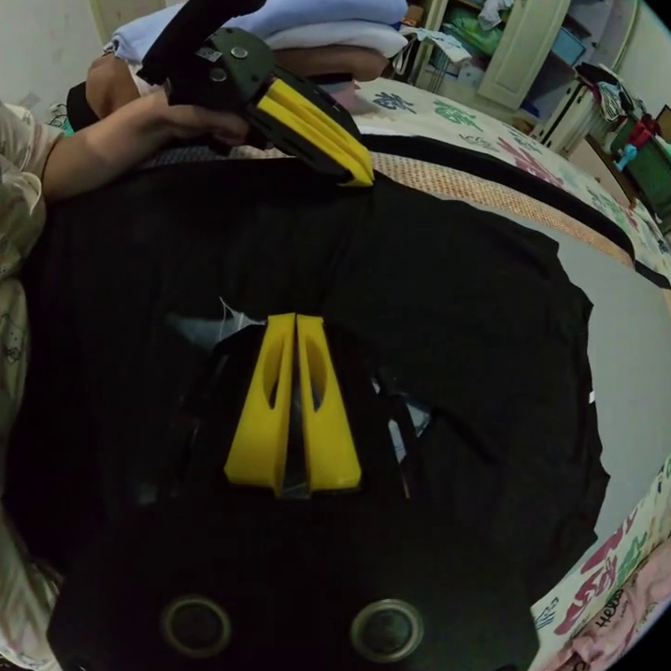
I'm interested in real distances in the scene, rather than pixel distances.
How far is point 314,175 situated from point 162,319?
27.7 centimetres

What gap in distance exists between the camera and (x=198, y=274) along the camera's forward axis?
264mm

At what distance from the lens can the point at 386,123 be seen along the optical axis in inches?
17.73

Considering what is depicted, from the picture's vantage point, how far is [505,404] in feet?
0.922

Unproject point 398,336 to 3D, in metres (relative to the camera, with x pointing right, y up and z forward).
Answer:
(0.067, -0.002, 0.278)

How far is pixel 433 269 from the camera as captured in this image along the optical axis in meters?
0.314

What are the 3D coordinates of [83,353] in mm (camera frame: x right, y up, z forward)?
(-281, -23, 211)

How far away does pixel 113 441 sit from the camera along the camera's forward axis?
19.5 centimetres

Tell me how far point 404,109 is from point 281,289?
0.628 metres

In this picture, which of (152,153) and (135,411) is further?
(152,153)

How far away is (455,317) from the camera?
11.73 inches

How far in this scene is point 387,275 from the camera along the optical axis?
304mm

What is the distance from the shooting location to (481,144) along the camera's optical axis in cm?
51.8

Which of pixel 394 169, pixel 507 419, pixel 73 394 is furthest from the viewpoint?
pixel 394 169

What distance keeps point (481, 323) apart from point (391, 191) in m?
0.214

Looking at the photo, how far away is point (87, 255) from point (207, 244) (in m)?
0.180

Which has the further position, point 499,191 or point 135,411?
point 499,191

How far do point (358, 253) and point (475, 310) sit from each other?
0.527ft

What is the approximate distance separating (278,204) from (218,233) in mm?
87

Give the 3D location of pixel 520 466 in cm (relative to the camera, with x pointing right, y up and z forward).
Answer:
(23.0, -15.8, 26.1)

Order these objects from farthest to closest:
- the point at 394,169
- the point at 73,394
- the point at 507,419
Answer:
the point at 394,169
the point at 507,419
the point at 73,394

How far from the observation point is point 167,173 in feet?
0.981

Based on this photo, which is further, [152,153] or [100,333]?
[152,153]
